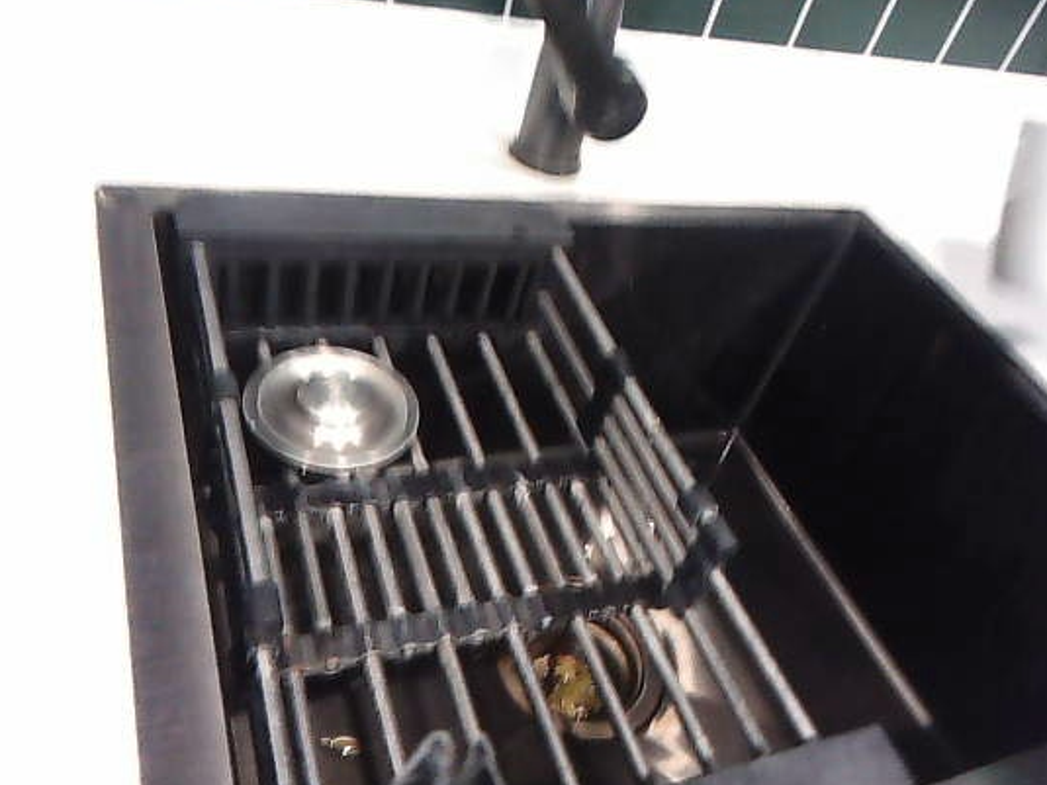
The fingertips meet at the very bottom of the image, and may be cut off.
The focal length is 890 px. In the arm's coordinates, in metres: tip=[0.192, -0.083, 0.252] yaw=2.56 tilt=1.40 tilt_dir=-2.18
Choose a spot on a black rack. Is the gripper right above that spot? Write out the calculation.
Black rack: at (492, 537)
Going straight down, the gripper lands: below the image
Offset right in the image ~ 0.028 m
Offset up in the image ~ 0.258 m
Image right, in the arm's axes = (cos(yaw), sin(yaw)) = (cos(2.56), sin(2.56)) = (-0.836, 0.549)
Image up, in the arm's axes = (-sin(yaw), cos(yaw)) = (-0.549, -0.836)
Move = offset right * image right + offset up * image up = 0.028 * (-0.836, 0.549) + 0.258 * (-0.549, -0.836) = (-0.165, -0.200) m
Goal = tip + move = (0.192, -0.083) + (-0.165, -0.200) = (0.027, -0.283) m
Distance to move = sqrt((-0.165)**2 + (-0.200)**2) = 0.259 m
Lined up (within 0.02 m)? 0.259 >= 0.02, so no
